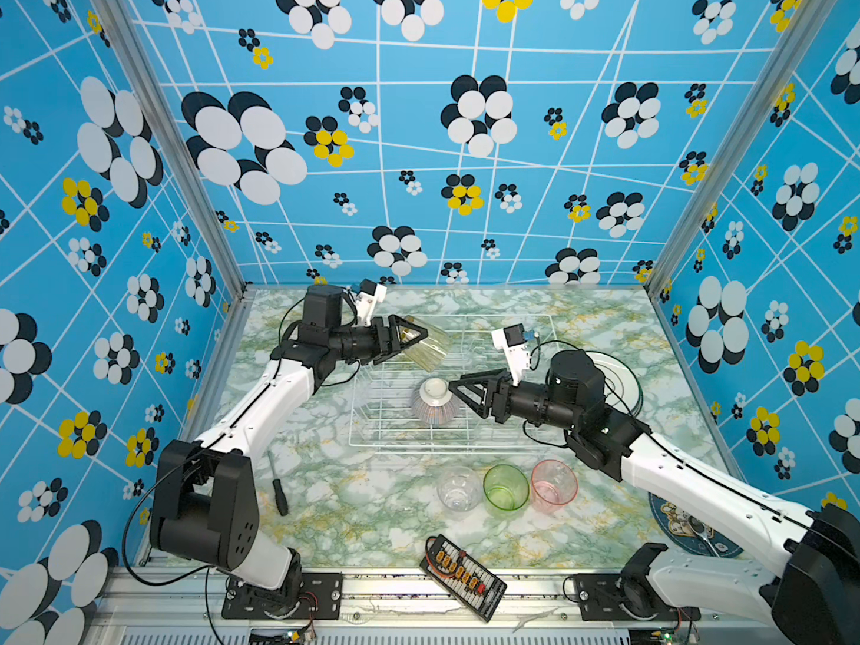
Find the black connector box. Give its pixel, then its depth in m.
(474, 587), 0.746 m
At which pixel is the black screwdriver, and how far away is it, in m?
(278, 493), 0.856 m
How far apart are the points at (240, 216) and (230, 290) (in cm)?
24.7
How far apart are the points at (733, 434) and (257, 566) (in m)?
0.981
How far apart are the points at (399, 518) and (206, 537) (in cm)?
46.1
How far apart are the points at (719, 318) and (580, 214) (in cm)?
40.1
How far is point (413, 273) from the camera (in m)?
1.237
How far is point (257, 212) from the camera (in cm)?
107.6
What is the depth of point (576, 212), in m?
1.089
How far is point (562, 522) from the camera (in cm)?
82.9
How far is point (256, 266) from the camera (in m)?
1.213
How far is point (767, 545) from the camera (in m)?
0.427
